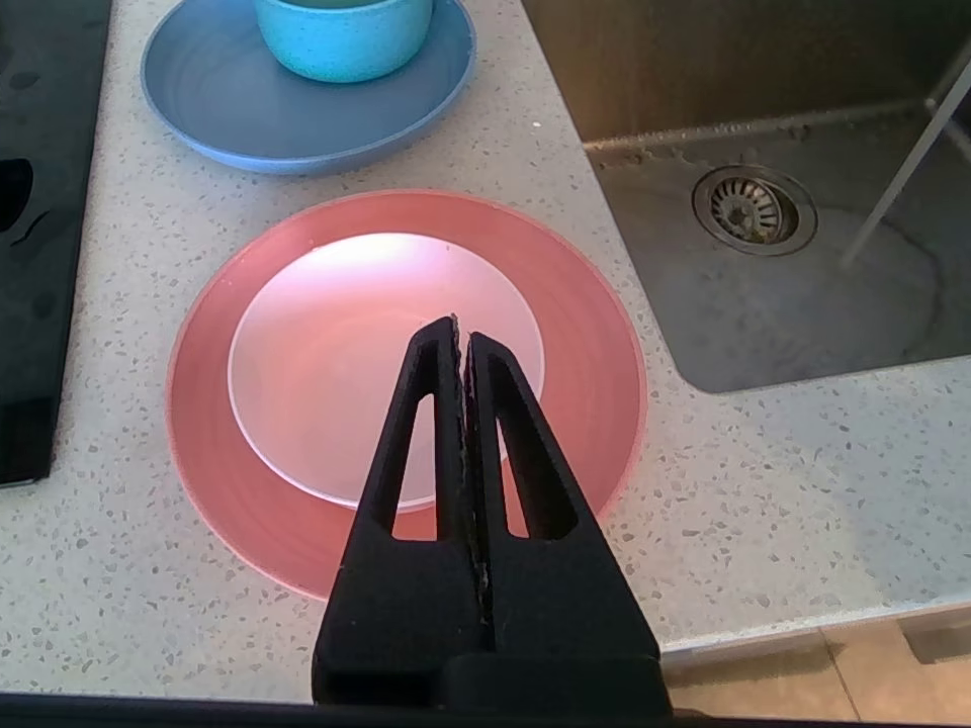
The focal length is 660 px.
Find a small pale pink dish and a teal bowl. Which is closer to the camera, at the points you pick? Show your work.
Small pale pink dish: pixel (337, 311), depth: about 26.1 cm
Teal bowl: pixel (342, 41), depth: about 35.0 cm
Depths: 26.1 < 35.0
Answer: small pale pink dish
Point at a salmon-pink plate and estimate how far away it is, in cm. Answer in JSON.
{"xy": [283, 527], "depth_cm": 24.2}
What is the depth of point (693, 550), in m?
0.25
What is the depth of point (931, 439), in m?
0.27
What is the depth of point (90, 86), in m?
0.40
